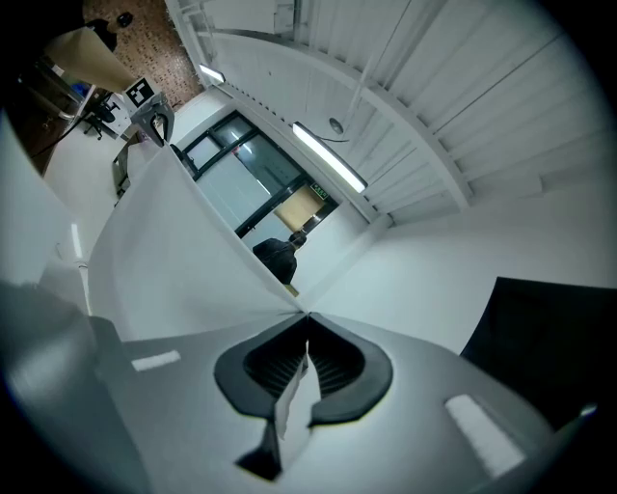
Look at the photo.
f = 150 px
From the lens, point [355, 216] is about 246 cm away.
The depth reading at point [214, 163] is 259 cm.
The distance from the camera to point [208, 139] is 258 cm.
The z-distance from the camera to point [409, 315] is 74 cm.
